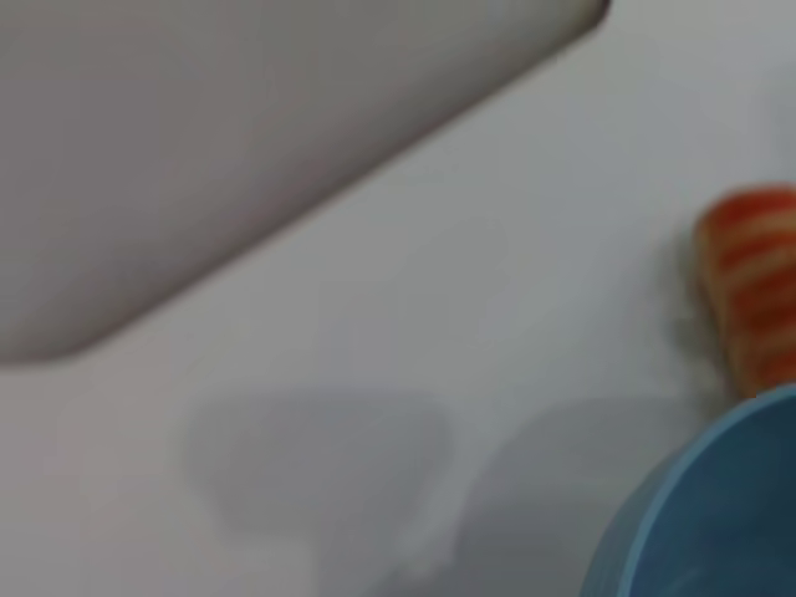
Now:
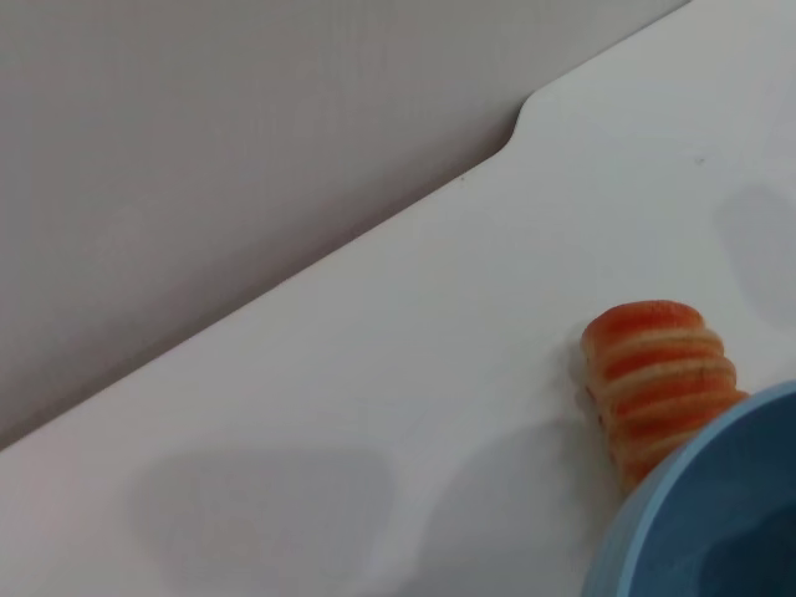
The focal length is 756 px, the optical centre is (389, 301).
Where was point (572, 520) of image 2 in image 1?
[685, 417]
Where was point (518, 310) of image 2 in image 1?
[617, 204]
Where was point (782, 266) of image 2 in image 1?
out of view
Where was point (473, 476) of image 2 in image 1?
[576, 374]
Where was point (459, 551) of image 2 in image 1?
[564, 448]
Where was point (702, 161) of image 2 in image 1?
out of view
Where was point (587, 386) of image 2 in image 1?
[698, 279]
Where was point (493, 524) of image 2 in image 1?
[599, 421]
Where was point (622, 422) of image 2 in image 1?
[740, 313]
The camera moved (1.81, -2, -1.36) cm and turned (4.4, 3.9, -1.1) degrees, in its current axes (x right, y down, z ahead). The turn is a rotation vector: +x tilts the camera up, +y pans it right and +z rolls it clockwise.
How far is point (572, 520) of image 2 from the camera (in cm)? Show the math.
Same point in image 1: (685, 417)
Lens distortion: small
With the camera's turn undone = (685, 417) rotated by (-4.4, -3.9, 1.1) degrees = (628, 479)
Shift in x = 628 - 572 = 56 px
Pixels from centre = 628 - 389 = 239 px
Depth = (focal length * move right - pixels from centre * move ahead) / shift = (756 * 1.81 - 239 * (-1.36)) / 56 = (1368.36 - (-325.04)) / 56 = 1693.4 / 56 = 30.2 cm
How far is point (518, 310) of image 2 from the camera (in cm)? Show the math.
Same point in image 1: (617, 204)
Lens distortion: small
With the camera's turn undone = (617, 204) rotated by (-4.4, -3.9, 1.1) degrees = (562, 268)
Shift in x = 562 - 518 = 44 px
Pixels from centre = 562 - 389 = 173 px
Depth = (focal length * move right - pixels from centre * move ahead) / shift = (756 * 1.81 - 173 * (-1.36)) / 44 = (1368.36 - (-235.28)) / 44 = 1603.64 / 44 = 36.4 cm
